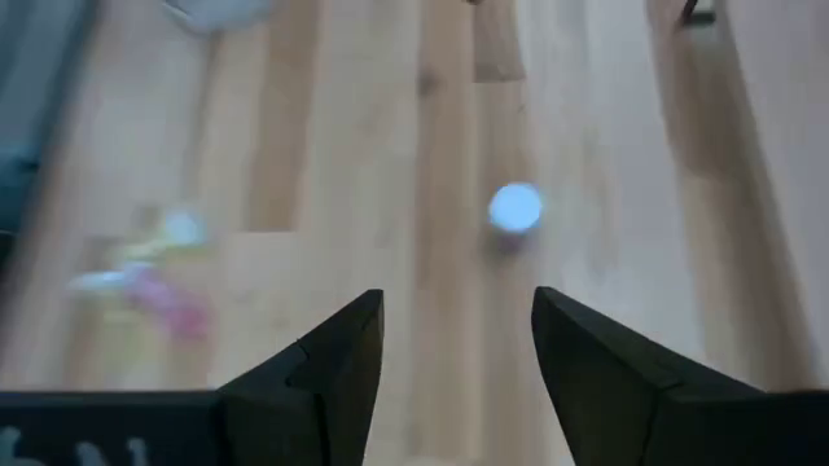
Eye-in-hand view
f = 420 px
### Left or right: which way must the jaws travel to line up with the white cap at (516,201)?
right

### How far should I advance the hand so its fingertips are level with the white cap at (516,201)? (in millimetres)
120

